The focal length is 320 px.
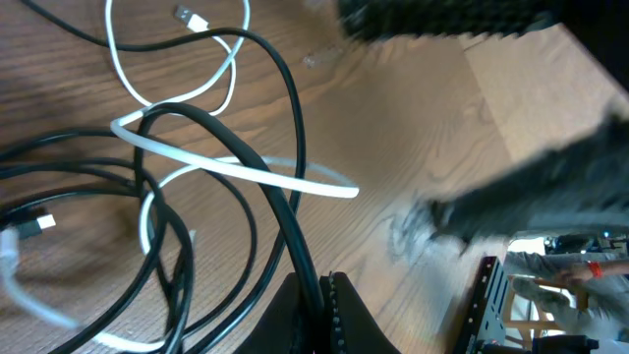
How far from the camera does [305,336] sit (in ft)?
0.23

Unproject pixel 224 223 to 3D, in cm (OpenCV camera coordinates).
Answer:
(-7.7, 3.8, 26.6)

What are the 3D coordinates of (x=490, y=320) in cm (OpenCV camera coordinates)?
(26.4, 21.6, 47.9)

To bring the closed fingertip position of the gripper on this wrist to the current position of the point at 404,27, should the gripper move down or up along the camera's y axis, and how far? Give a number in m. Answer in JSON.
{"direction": "up", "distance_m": 0.078}

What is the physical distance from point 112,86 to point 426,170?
430mm

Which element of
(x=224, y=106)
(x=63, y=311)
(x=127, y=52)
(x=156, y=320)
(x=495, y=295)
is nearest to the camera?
(x=63, y=311)

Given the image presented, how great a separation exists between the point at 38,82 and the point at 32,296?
5.23 inches

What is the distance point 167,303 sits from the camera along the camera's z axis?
222 mm

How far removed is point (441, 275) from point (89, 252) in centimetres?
43.6

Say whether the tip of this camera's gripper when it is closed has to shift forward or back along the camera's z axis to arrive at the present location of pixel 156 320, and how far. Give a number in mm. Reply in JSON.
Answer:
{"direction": "forward", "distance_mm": 122}

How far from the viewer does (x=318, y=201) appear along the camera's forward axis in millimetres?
341

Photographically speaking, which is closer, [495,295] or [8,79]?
[8,79]

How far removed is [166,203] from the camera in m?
0.24

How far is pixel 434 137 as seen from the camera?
557 mm

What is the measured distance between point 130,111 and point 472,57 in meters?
0.77

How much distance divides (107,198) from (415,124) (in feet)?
1.45

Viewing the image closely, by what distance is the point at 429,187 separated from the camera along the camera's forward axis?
1.660 ft

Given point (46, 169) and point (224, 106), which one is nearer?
point (46, 169)

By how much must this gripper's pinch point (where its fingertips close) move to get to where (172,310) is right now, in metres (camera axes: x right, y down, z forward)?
(-0.096, 0.055, 0.118)

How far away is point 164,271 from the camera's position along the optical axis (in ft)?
0.74

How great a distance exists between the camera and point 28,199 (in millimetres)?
188

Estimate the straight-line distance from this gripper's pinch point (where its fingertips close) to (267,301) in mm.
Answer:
199

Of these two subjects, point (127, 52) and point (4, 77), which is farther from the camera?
point (127, 52)

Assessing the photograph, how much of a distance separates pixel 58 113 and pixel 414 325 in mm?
419

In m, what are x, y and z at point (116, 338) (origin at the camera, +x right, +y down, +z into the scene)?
(-0.125, 0.100, 0.196)

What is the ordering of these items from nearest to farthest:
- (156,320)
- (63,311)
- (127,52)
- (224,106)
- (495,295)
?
(63,311) < (156,320) < (127,52) < (224,106) < (495,295)

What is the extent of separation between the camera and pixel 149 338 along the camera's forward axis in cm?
21.2
